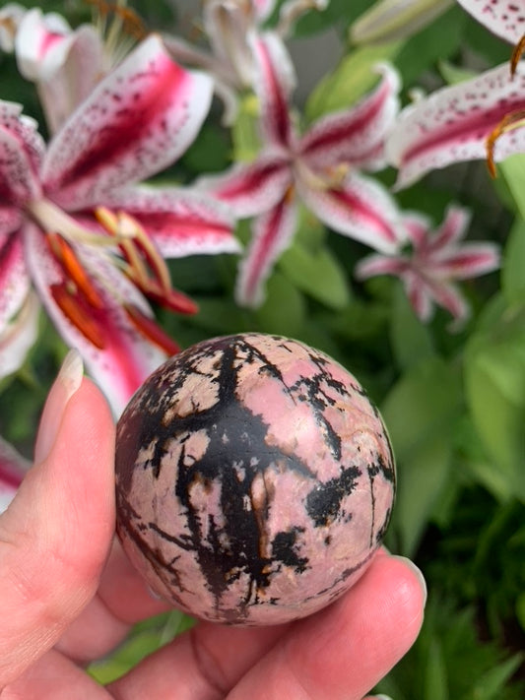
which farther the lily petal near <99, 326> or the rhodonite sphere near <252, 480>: the lily petal
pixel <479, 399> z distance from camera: 12 in
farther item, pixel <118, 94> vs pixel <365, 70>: pixel <365, 70>
